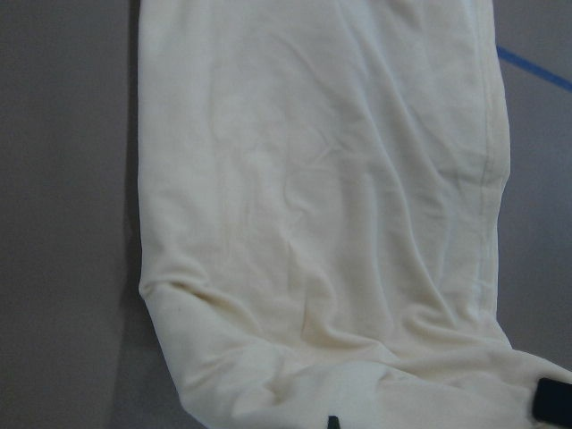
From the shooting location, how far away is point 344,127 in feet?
0.906

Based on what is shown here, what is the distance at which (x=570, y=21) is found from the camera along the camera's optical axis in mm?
418

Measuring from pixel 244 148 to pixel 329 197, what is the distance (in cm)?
6.5

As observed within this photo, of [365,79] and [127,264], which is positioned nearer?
[127,264]

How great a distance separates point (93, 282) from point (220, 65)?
14.0 centimetres

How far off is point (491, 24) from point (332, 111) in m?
0.192

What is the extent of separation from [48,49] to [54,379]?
16.5cm

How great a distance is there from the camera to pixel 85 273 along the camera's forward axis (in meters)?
0.213

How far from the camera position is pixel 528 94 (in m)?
0.387

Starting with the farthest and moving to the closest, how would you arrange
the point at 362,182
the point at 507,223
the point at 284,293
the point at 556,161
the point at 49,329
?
the point at 556,161 → the point at 507,223 → the point at 362,182 → the point at 284,293 → the point at 49,329

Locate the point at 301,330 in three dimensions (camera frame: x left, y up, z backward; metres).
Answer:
(-0.009, -0.070, -0.259)

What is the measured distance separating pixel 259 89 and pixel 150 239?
113 millimetres

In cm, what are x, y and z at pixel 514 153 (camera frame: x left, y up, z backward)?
(-20.7, 5.8, -37.7)

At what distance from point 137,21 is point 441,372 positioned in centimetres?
28.4

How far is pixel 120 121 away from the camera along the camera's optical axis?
0.223 m

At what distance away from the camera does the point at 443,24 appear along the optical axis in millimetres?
329

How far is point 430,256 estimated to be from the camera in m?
0.314

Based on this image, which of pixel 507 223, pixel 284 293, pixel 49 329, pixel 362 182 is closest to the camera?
pixel 49 329

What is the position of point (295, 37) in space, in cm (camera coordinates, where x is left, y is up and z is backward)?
(-0.6, 11.5, -26.6)

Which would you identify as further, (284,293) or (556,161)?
(556,161)

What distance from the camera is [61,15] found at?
211 mm

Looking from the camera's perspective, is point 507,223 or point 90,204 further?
point 507,223

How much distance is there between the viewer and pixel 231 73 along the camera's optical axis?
24.7 centimetres
